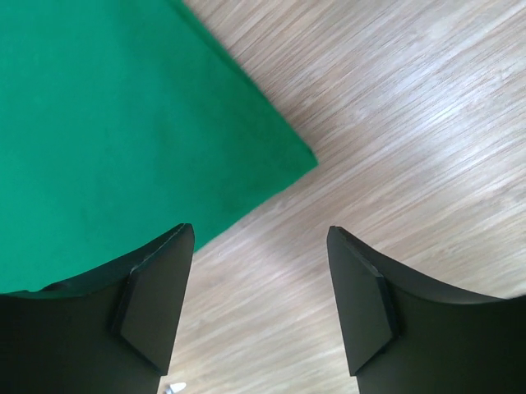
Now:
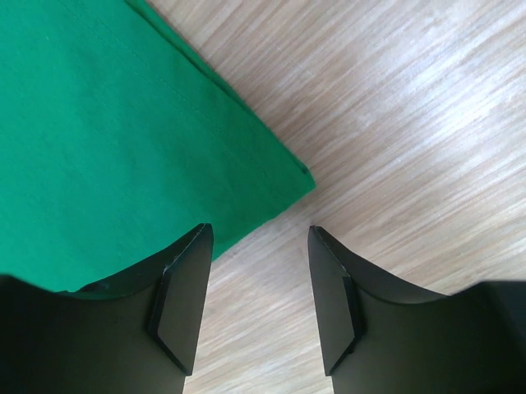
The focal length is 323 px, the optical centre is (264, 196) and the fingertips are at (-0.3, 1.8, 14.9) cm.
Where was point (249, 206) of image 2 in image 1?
[261, 183]
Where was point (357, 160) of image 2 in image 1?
[353, 147]
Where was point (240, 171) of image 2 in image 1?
[255, 152]
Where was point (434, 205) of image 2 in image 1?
[415, 188]
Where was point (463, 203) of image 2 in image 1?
[439, 186]
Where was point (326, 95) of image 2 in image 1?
[330, 92]
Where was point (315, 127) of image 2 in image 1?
[319, 118]
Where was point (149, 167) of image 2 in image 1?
[177, 144]
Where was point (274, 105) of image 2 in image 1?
[287, 98]
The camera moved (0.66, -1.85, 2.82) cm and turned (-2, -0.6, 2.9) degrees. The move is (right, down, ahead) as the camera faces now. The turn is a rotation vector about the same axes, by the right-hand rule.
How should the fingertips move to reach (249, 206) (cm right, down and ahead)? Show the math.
Same point in image 1: (261, 183)
Lens distortion: small
Without the rotation = (261, 183) rotated by (2, 0.6, -2.9) degrees = (263, 172)
Disparity in y = 172 - 206 = -34 px
Pixels from centre = 172 - 196 = -24 px
Depth = (focal length · move down - pixels from centre · move ahead) / disparity = (323 · (-1.85) - (-24) · 2.82) / (-34) = (-597.55 - (-67.68)) / (-34) = -529.87 / (-34) = 15.6 cm
Right of the camera = (x - centre x) · depth / focal length = (249 - 264) · 15.6 / 323 = -0.7 cm
Down from the camera = (y - centre y) · depth / focal length = (206 - 196) · 15.6 / 323 = 0.5 cm
From the fingertips = (right, down, depth) - fingertips = (-0.7, 0.5, 15.6) - (-0.3, 1.8, 14.9) = (-0.4, -1.3, 0.7) cm
If I closed now, would that point be between the fingertips? maybe
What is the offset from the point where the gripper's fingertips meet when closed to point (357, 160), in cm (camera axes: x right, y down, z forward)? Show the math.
Same point in image 1: (353, 147)
Lens distortion: small
Without the rotation = (353, 147) rotated by (2, 0.6, -2.9) degrees = (354, 131)
Disparity in y = 131 - 160 = -29 px
Pixels from centre = 131 - 196 = -65 px
Depth = (focal length · move down - pixels from centre · move ahead) / disparity = (323 · (-1.85) - (-65) · 2.82) / (-29) = (-597.55 - (-183.3)) / (-29) = -414.25 / (-29) = 14.3 cm
Right of the camera = (x - centre x) · depth / focal length = (357 - 264) · 14.3 / 323 = 4.1 cm
Down from the camera = (y - centre y) · depth / focal length = (160 - 196) · 14.3 / 323 = -1.6 cm
From the fingertips = (right, down, depth) - fingertips = (4.1, -1.6, 14.3) - (-0.3, 1.8, 14.9) = (4.4, -3.4, -0.6) cm
If I closed now, would that point be between the fingertips? no
